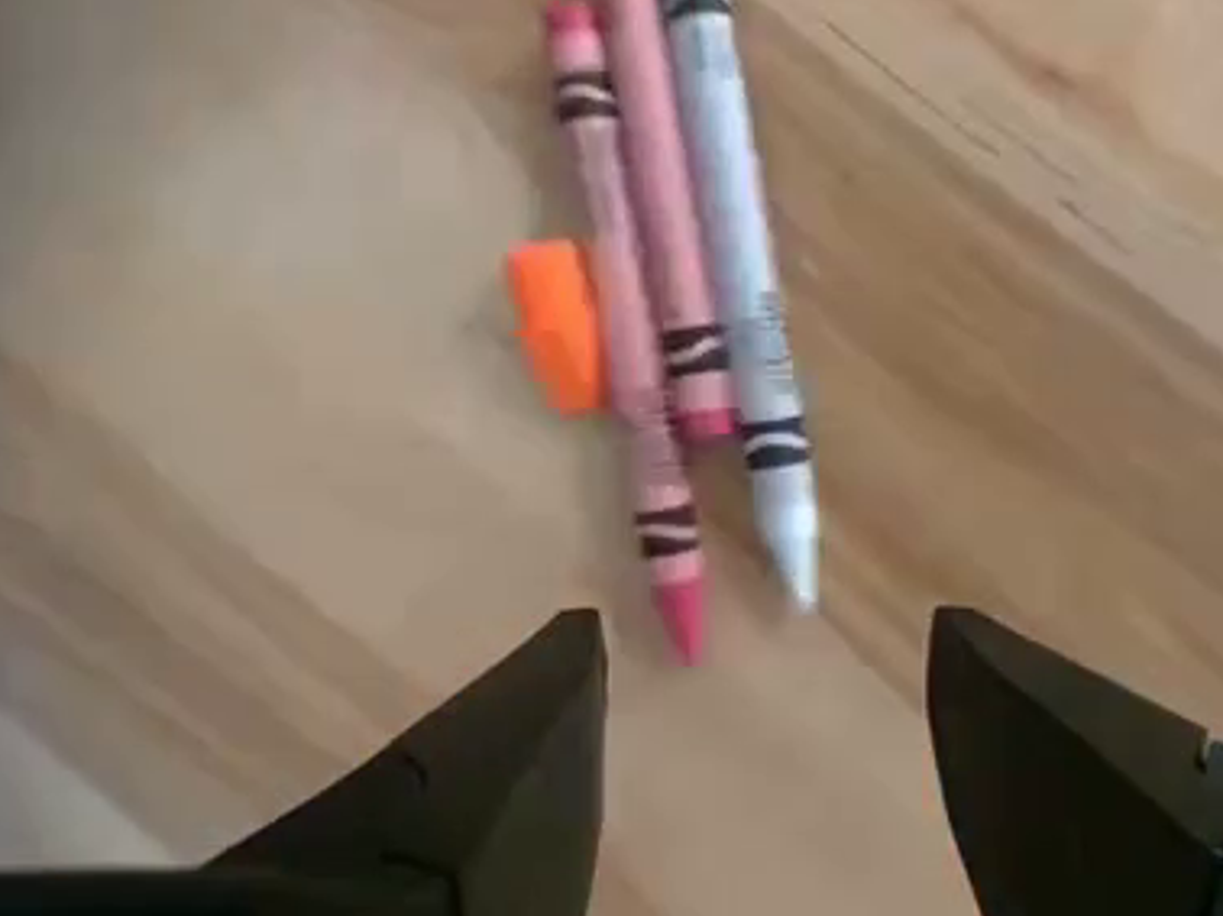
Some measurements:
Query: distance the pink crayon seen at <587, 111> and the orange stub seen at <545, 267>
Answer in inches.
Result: 1 inch
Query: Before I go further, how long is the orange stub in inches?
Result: 1 inch
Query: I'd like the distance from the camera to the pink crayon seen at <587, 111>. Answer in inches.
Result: 6 inches
